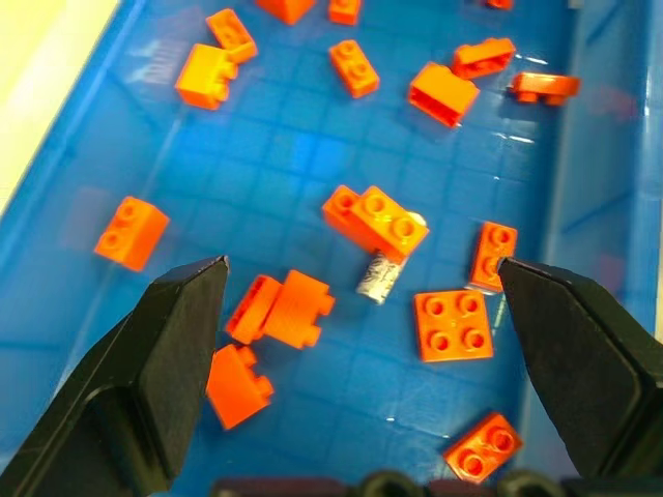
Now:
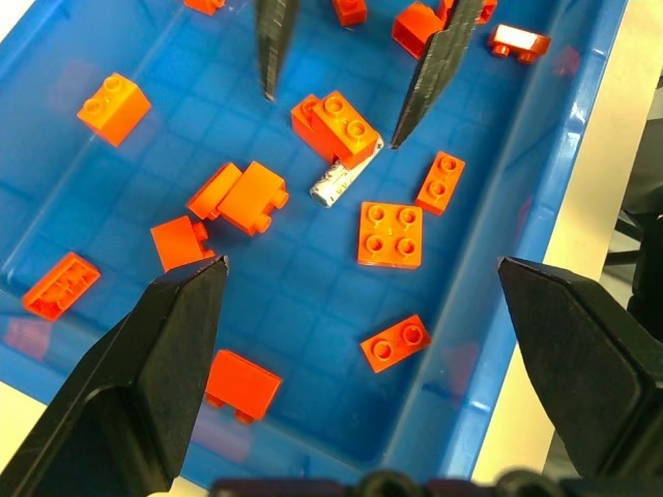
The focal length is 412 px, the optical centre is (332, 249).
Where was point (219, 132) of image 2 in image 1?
[245, 236]
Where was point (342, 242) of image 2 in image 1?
[401, 340]
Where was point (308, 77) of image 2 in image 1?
[328, 160]
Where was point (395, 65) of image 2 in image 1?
[418, 132]
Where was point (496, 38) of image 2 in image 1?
[522, 87]
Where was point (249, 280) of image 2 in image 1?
[307, 400]
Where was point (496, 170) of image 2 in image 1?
[551, 230]
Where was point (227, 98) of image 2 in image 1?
[247, 198]
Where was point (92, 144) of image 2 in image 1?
[113, 275]
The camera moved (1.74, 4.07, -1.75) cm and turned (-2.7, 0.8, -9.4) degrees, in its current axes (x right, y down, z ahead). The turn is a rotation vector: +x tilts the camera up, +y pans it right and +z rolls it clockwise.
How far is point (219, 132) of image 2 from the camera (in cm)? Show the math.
Same point in image 1: (245, 236)
Lens distortion: small
Without the rotation = (245, 236) rotated by (2.7, -0.8, 9.4) degrees = (244, 202)
Disparity in y = 202 - 132 = 70 px
Pixels from centre = 202 - 249 = -47 px
Depth = (focal length * move down - pixels from centre * move ahead) / disparity = (412 * 4.07 - (-47) * (-1.75)) / 70 = (1676.84 - 82.25) / 70 = 1594.59 / 70 = 22.8 cm
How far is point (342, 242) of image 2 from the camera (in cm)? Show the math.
Same point in image 1: (401, 340)
Lens distortion: small
Without the rotation = (401, 340) rotated by (2.7, -0.8, 9.4) degrees = (380, 329)
Disparity in y = 329 - 242 = 87 px
Pixels from centre = 329 - 249 = 80 px
Depth = (focal length * move down - pixels from centre * move ahead) / disparity = (412 * 4.07 - 80 * (-1.75)) / 87 = (1676.84 - (-140)) / 87 = 1816.84 / 87 = 20.9 cm
